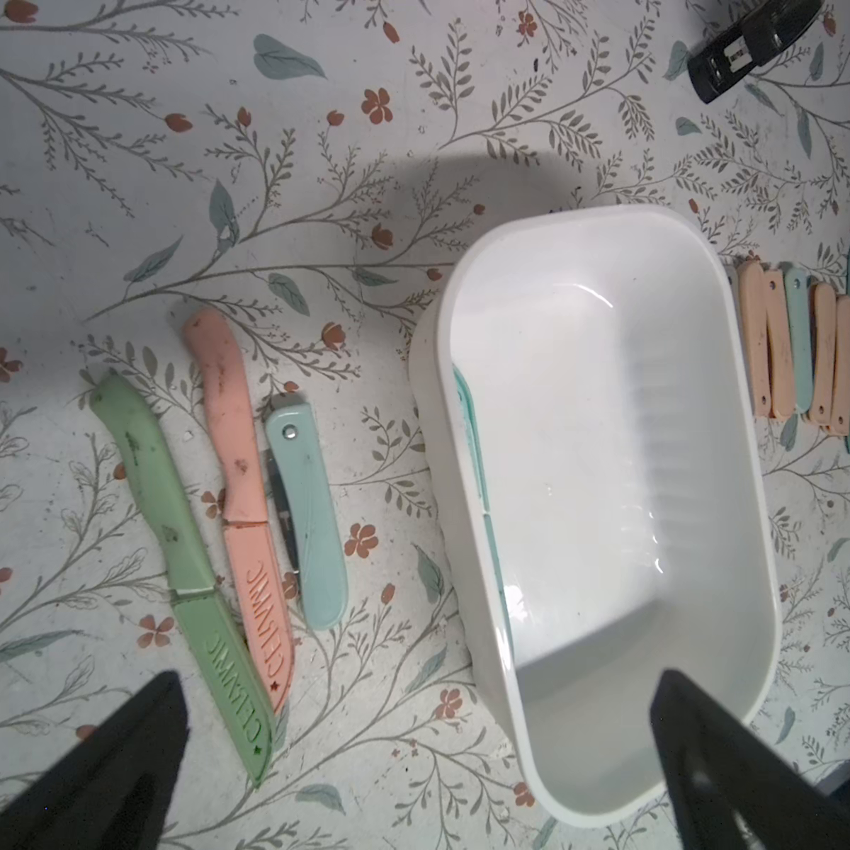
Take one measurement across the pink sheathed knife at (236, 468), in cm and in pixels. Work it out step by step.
True span ≈ 16.5 cm
Edges: (204, 309), (285, 701)
Span in pixels = √((285 − 204)² + (701 − 309)²) = 400 px
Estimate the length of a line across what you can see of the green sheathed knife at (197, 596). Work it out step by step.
True span ≈ 17.1 cm
Edges: (108, 375), (266, 767)
Span in pixels = √((266 − 108)² + (767 − 375)²) = 423 px
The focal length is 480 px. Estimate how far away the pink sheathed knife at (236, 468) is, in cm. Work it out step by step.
Distance from the camera = focal length × true span ÷ span in pixels = 480 × 16.5 ÷ 400 = 19.8 cm
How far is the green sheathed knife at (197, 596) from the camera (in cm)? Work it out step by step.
Distance from the camera = focal length × true span ÷ span in pixels = 480 × 17.1 ÷ 423 = 19.4 cm
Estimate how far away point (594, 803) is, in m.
0.202
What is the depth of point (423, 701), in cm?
24.3
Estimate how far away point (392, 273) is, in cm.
23.7
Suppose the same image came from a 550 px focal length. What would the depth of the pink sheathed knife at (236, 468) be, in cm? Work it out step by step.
Distance from the camera = focal length × true span ÷ span in pixels = 550 × 16.5 ÷ 400 = 22.7 cm
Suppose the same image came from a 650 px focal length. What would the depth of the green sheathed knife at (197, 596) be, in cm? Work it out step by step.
Distance from the camera = focal length × true span ÷ span in pixels = 650 × 17.1 ÷ 423 = 26.3 cm
